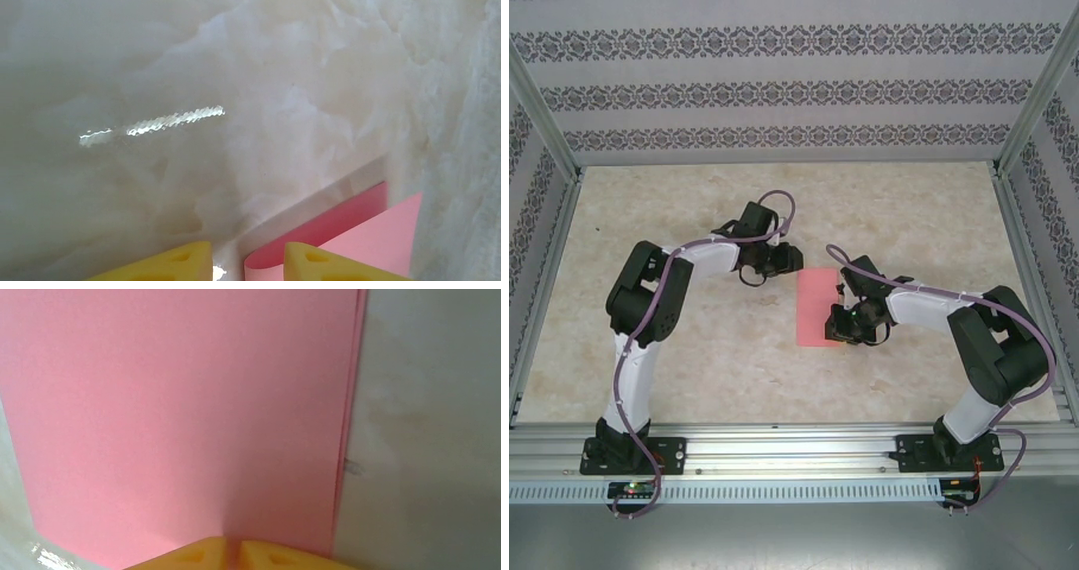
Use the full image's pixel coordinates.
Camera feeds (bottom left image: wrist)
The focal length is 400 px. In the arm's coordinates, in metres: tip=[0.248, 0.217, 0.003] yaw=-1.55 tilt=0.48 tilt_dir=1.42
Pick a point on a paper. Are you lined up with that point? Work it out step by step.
Paper: pixel (177, 341)
Going straight down, the gripper lands at: (240, 554)
Offset right in the image ≈ -0.010 m
Offset up in the image ≈ 0.051 m
Image right, in the arm's axes = (cos(yaw), sin(yaw)) = (cos(-1.55), sin(-1.55)) = (0.021, -1.000)
Image up, in the arm's axes = (-sin(yaw), cos(yaw)) = (1.000, 0.021)
Move = offset right × image right + offset up × image up = -0.010 × (0.021, -1.000) + 0.051 × (1.000, 0.021) = (0.051, 0.011) m
New position = tip + move = (0.248, 0.217) + (0.051, 0.011) = (0.299, 0.228) m
Length of the move = √(0.051² + 0.011²) = 0.052 m
Lined up (within 0.02 m)? 0.052 ≥ 0.02, so no
